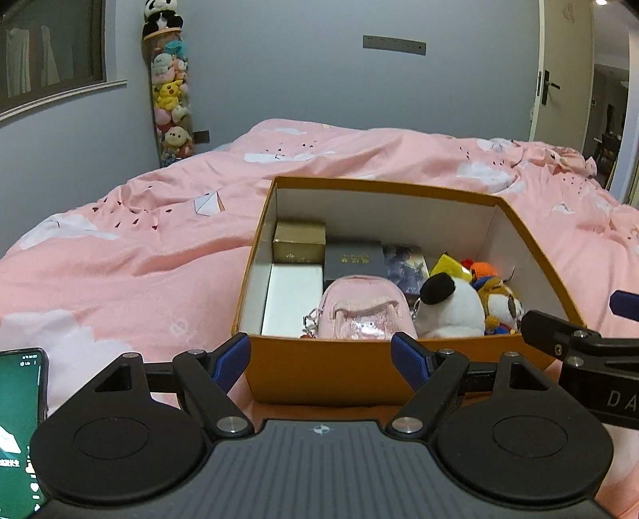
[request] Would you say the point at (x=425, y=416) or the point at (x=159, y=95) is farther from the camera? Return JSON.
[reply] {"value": "point at (x=159, y=95)"}
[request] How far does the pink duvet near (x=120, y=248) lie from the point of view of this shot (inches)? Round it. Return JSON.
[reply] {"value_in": 11}
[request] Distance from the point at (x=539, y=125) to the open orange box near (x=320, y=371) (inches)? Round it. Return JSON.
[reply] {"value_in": 87}
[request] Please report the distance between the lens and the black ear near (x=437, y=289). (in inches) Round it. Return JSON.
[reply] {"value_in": 10}
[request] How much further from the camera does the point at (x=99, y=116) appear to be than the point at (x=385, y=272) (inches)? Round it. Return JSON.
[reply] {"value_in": 31}
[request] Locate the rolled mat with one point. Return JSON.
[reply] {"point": null}
